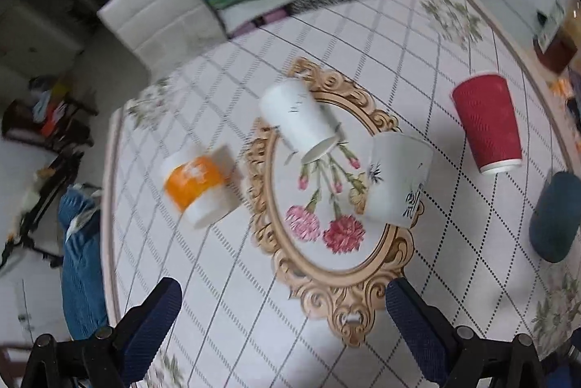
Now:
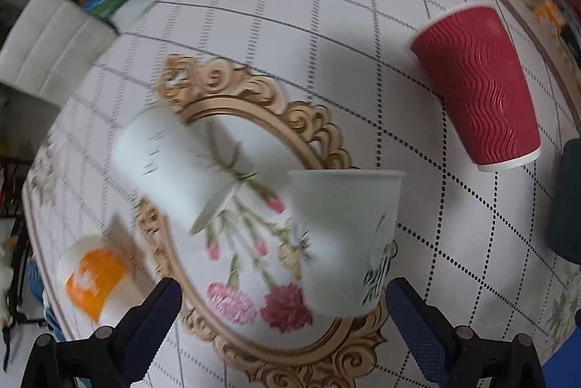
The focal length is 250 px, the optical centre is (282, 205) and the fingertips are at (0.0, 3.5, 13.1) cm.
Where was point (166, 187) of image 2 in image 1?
[300, 124]
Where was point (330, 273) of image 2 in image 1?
[388, 189]
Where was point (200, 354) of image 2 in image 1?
[256, 266]
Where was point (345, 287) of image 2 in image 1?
[396, 198]
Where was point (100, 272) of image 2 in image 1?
[208, 171]
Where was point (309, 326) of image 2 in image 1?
[355, 252]
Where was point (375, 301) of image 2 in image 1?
[409, 221]
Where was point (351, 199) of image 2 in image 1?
[407, 148]
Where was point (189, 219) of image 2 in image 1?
[307, 147]
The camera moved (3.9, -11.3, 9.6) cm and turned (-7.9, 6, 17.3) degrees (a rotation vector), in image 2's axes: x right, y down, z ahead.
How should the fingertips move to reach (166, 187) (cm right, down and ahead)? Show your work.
Match in image 1: (300, 124)
Lens distortion: small
With the camera's turn undone = (300, 124) rotated by (7.9, -6, -17.3) degrees = (243, 86)
Shift in y = 86 - 187 = -101 px
Pixels from centre = 86 - 205 = -119 px
Depth = (focal length · move down - pixels from centre · move ahead) / shift = (250 · (-11.3) - (-119) · 9.6) / (-101) = (-2825 - (-1142.4)) / (-101) = -1682.6 / (-101) = 16.7 cm
Right of the camera ≈ -8.3 cm
Down from the camera ≈ -1.3 cm
Offset = (right, down, depth) - fingertips = (-8.3, -1.3, 16.7) - (0.0, 3.5, 13.1) = (-8.3, -4.8, 3.6) cm
Is that point where the fingertips would close? no
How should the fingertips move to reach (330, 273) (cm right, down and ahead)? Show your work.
Match in image 1: (388, 189)
Lens distortion: small
With the camera's turn undone = (388, 189) rotated by (7.9, -6, -17.3) degrees = (347, 129)
Shift in y = 129 - 273 = -144 px
Pixels from centre = 129 - 205 = -76 px
Depth = (focal length · move down - pixels from centre · move ahead) / shift = (250 · (-11.3) - (-76) · 9.6) / (-144) = (-2825 - (-729.6)) / (-144) = -2095.4 / (-144) = 14.6 cm
Right of the camera ≈ 2.9 cm
Down from the camera ≈ 4.1 cm
Offset = (right, down, depth) - fingertips = (2.9, 4.1, 14.6) - (0.0, 3.5, 13.1) = (2.9, 0.6, 1.5) cm
Is that point where the fingertips would close? maybe
